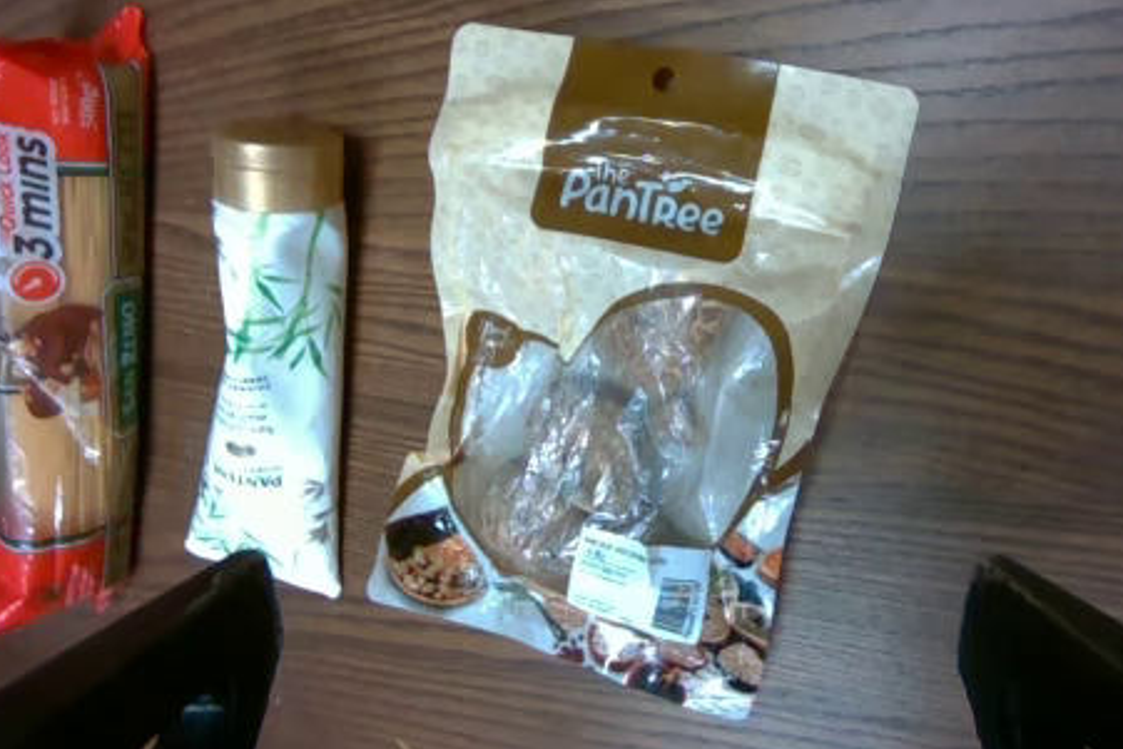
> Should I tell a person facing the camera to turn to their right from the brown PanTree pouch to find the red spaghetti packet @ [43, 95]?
yes
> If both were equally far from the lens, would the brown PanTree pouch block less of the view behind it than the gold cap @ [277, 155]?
no
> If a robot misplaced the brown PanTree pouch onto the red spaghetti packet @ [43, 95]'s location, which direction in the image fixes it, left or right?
right
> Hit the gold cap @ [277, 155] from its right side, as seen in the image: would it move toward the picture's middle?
no
